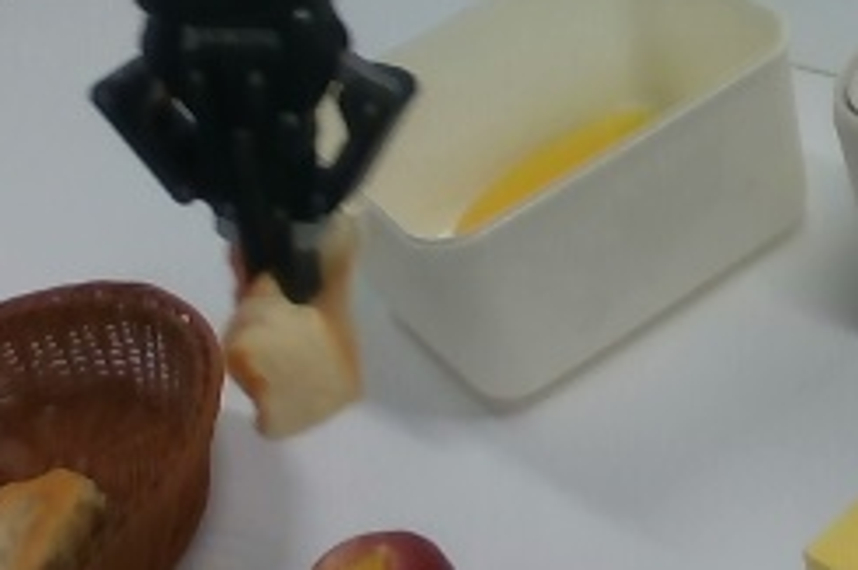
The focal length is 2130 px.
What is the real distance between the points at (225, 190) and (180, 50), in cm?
5.8
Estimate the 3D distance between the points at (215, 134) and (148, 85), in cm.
3.9
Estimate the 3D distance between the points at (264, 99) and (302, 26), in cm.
3.2
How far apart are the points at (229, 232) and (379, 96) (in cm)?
10.0
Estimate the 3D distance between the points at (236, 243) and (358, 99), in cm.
9.0
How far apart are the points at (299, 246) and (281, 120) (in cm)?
5.5
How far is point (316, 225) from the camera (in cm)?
83.9
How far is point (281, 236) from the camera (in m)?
0.829
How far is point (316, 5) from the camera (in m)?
0.797
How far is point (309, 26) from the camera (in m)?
0.795
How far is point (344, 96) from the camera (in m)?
0.806
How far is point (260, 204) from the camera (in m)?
0.848
